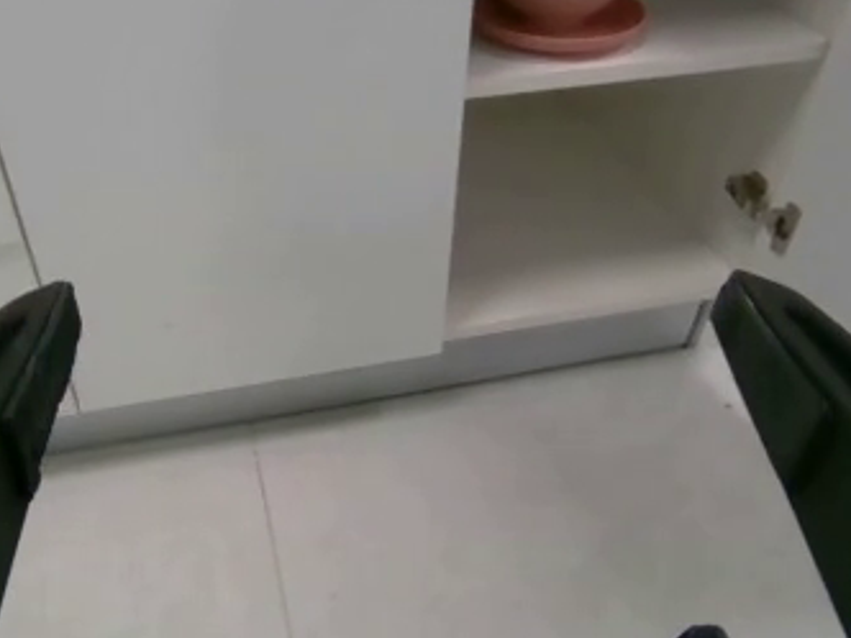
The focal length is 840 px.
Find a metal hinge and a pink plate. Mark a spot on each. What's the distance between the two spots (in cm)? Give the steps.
Metal hinge: at (747, 188), depth: about 91.3 cm
Pink plate: at (611, 34), depth: about 76.0 cm
Difference across the image: about 22.4 cm
Depth difference = 91.3 - 76.0 = 15.3 cm
Straight-line distance = sqrt(difference across the image^2 + depth difference^2) = sqrt(22.4^2 + 15.3^2) = 27.1 cm
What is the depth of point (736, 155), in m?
0.92
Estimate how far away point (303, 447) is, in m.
0.93
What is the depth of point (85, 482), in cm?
89.5
